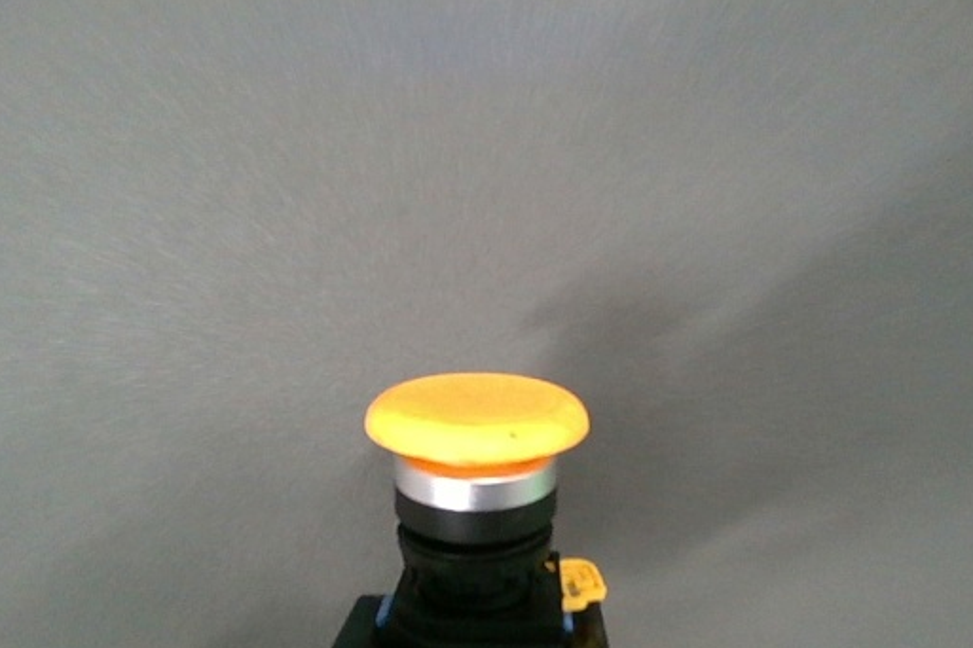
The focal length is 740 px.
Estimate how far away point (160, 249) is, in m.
0.179
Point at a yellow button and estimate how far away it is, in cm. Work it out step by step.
Position in the image: (477, 423)
Edges: (365, 423), (588, 423)
Span in pixels = 588 - 365 = 223 px
Actual span ≈ 4.0 cm
Depth = focal length * actual span / span in pixels = 740 * 4.0 / 223 = 13.3 cm
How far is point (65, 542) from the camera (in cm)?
20.0
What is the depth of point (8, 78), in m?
0.167
